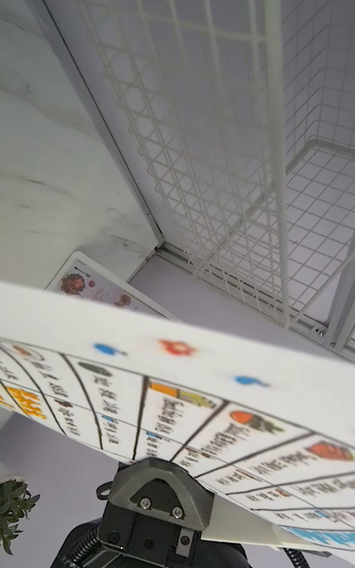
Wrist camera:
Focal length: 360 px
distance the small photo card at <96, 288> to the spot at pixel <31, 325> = 54.7 cm
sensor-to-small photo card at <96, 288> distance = 60.7 cm
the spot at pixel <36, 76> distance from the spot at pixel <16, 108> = 4.2 cm
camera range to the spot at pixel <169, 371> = 6.7 cm
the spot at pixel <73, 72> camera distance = 49.8 cm
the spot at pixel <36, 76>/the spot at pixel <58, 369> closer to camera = the spot at pixel <58, 369>
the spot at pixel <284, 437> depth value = 7.7 cm
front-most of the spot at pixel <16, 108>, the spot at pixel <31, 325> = the spot at pixel <31, 325>
